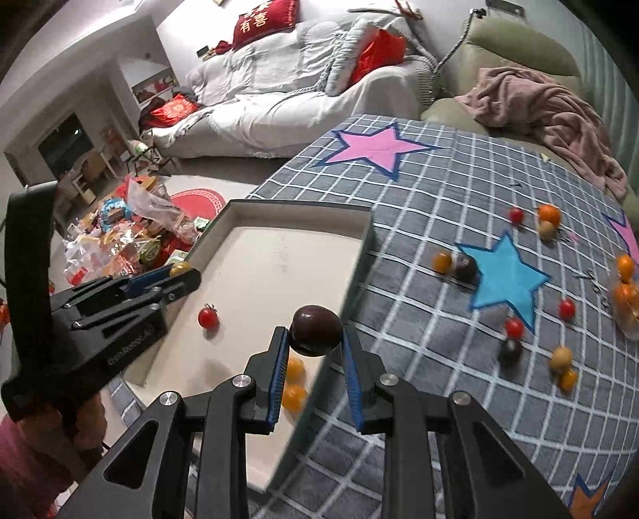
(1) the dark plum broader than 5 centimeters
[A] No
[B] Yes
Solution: A
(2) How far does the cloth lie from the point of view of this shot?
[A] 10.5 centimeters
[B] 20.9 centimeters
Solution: B
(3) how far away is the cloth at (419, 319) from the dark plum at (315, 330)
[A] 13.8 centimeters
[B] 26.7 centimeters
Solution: A
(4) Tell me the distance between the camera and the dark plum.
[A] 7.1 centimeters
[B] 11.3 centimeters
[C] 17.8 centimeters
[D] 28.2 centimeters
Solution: B
